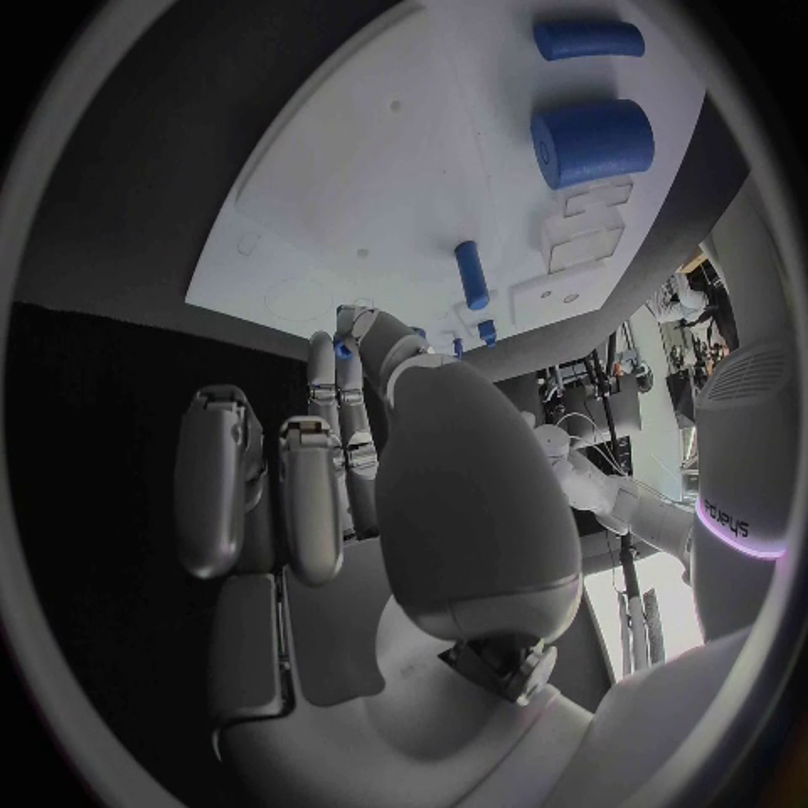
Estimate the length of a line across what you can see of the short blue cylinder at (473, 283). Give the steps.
Actual size ≈ 3.9 cm
Endpoints: (464, 243), (480, 309)
Apparent size = sqrt((480 - 464)^2 + (309 - 243)^2) = 68 px
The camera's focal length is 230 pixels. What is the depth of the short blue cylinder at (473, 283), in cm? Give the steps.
Depth = focal length * actual size / apparent size = 230 * 3.9 / 68 = 13.2 cm
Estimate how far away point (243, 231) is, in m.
0.102
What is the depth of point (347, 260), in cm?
13.3
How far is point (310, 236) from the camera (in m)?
0.107
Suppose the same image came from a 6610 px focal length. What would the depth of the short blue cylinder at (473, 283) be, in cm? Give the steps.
Depth = focal length * actual size / apparent size = 6610 * 3.9 / 68 = 379.1 cm
